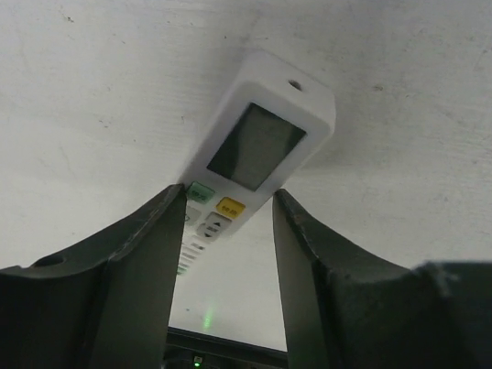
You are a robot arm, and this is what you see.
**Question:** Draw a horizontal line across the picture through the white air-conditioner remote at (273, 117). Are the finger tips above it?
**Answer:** nope

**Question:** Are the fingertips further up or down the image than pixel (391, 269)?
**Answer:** up

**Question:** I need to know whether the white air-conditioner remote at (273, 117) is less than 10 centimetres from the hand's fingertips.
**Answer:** yep

